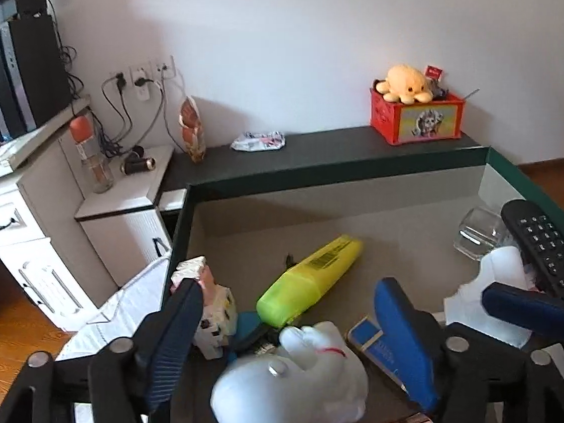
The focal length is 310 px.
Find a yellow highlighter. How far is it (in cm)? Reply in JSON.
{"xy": [306, 282], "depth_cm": 17.1}
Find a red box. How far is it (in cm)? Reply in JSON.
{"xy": [400, 123], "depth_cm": 100.8}
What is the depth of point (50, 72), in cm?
75.0
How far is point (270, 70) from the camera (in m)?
1.049
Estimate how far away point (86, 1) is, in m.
0.768
